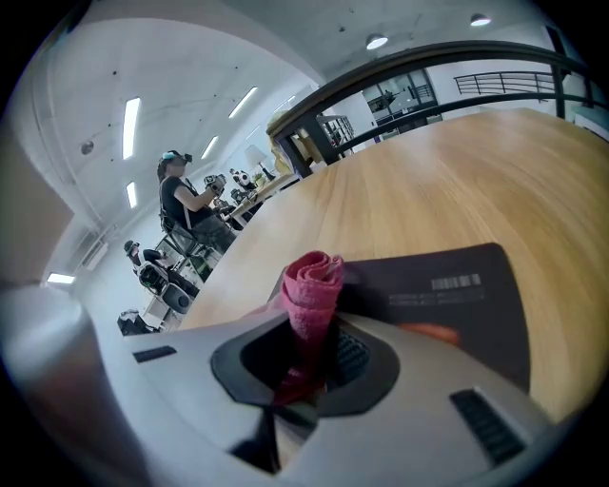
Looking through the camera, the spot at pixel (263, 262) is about 0.256 m away.
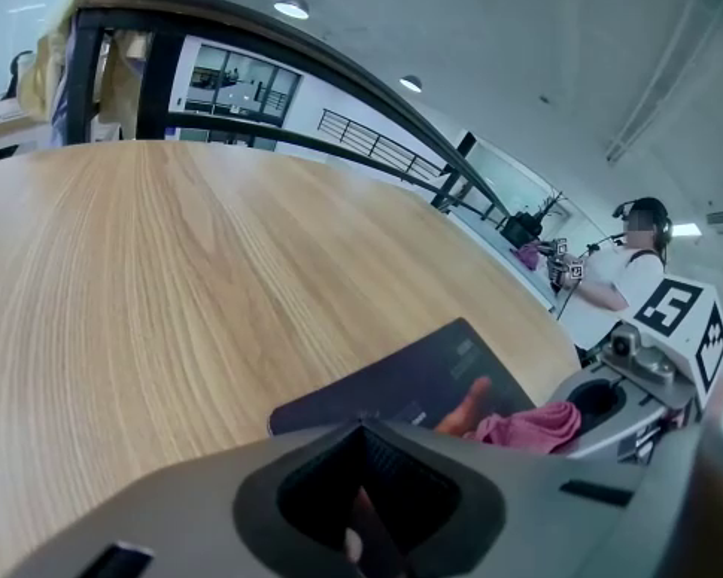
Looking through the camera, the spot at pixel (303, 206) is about 0.274 m away.
